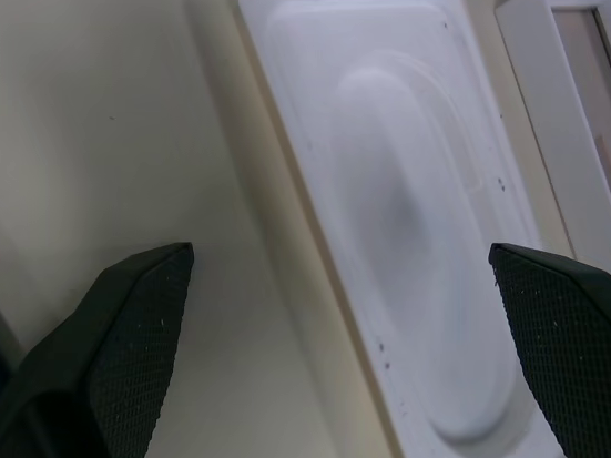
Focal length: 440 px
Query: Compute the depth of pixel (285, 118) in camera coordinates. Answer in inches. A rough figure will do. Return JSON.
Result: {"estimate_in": 4}
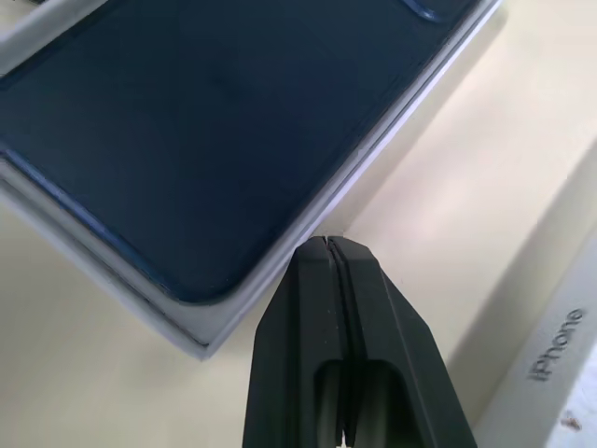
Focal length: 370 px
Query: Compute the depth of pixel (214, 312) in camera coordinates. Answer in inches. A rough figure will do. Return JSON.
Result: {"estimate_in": 3}
